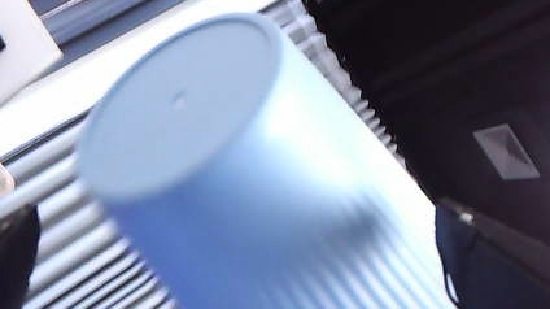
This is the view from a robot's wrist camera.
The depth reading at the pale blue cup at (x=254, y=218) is 5.2 inches.
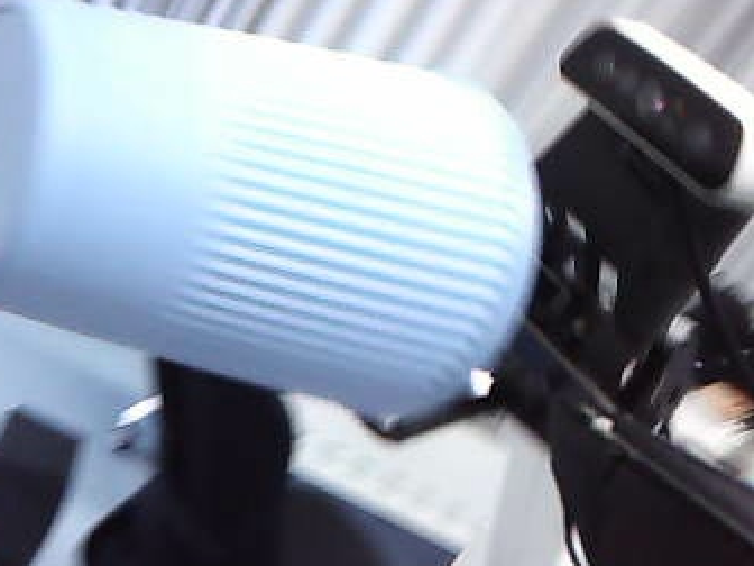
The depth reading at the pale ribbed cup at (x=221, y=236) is 8.2 inches.
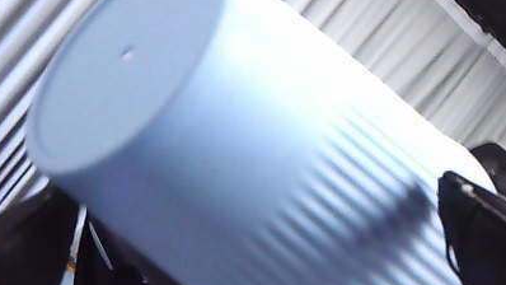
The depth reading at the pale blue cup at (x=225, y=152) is 4.7 inches.
